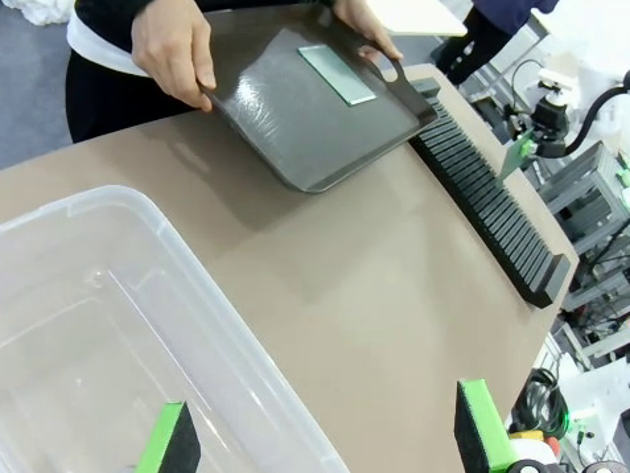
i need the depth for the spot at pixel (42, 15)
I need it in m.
1.407 meters

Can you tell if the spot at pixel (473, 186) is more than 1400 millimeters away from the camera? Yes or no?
no

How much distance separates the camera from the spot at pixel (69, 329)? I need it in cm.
40.3 centimeters

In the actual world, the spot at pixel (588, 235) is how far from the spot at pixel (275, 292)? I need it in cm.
300.6 centimeters

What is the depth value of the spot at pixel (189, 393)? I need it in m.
0.455 meters

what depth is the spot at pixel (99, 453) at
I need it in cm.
35.9 centimeters

